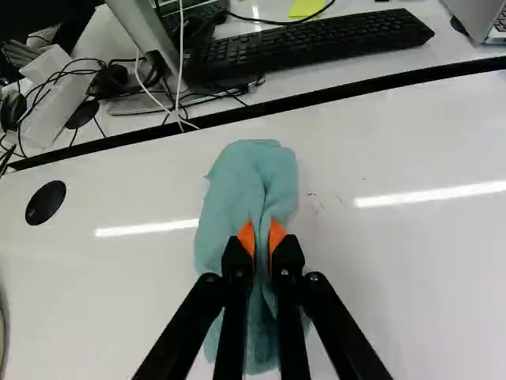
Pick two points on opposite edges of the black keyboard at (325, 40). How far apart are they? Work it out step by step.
Actual span ≈ 43.6 cm
Endpoints: (188, 64), (423, 23)
Span in the image = √((423 − 188)² + (64 − 23)²) = 239 px
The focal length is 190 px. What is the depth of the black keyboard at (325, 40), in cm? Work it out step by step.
Distance = focal length × actual span ÷ span in the image = 190 × 43.6 ÷ 239 = 34.7 cm
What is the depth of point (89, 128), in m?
0.399
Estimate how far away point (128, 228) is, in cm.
28.3
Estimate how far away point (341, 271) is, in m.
0.209
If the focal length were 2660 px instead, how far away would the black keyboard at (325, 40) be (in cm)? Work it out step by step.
Distance = focal length × actual span ÷ span in the image = 2660 × 43.6 ÷ 239 = 485.3 cm
